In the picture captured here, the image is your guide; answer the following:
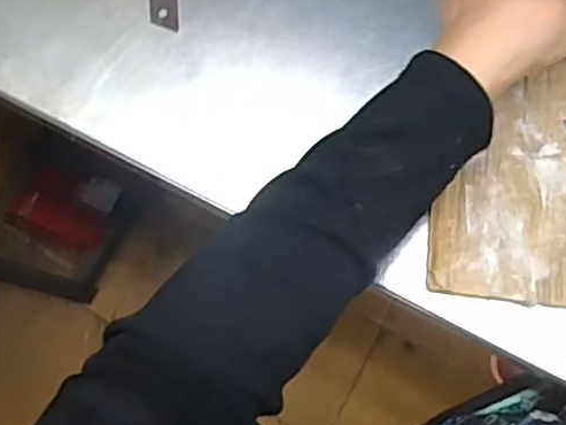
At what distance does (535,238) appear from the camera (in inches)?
13.85

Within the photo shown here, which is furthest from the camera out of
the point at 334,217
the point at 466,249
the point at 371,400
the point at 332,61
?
the point at 371,400

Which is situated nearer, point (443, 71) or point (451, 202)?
point (443, 71)

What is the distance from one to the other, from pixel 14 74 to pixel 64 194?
63.7cm

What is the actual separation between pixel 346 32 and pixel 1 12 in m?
0.221

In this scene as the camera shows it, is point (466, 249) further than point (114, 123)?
No

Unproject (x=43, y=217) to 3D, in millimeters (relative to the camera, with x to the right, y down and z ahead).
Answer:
(-337, 4, 1048)

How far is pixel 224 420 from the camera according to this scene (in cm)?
29.1

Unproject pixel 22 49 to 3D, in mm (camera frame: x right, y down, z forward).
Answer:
(-155, -100, 438)

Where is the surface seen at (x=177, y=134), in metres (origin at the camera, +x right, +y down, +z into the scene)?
(-0.060, -0.047, 0.418)

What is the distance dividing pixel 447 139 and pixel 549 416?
190 mm

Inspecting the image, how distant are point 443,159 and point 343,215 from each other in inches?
2.22

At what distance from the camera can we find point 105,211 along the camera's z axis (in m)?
1.173

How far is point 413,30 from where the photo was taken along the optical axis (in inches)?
15.83

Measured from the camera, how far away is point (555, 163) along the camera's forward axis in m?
0.361

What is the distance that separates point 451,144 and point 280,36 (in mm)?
156

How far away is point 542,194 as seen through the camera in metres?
0.358

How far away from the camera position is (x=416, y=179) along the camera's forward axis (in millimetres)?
309

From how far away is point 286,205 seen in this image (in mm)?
310

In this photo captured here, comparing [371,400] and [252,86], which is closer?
[252,86]

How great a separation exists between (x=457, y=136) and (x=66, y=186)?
2.727 ft

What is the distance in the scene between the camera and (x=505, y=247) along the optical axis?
352 mm

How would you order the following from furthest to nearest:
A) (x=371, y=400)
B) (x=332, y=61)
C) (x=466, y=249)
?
(x=371, y=400), (x=332, y=61), (x=466, y=249)
